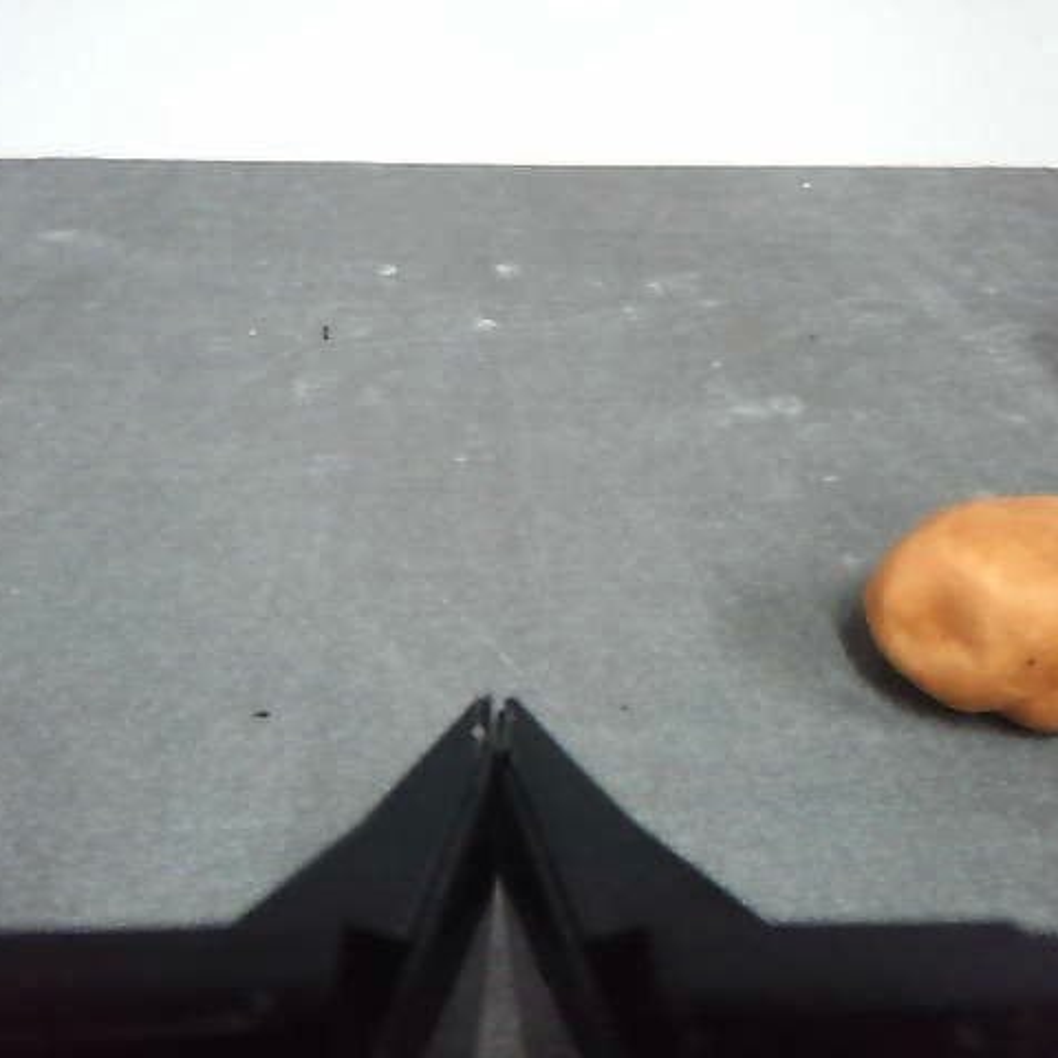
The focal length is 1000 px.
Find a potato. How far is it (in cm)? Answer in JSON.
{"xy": [1034, 613], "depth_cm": 24.4}
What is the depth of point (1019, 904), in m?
0.233
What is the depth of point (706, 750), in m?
0.269
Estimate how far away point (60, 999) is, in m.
0.053
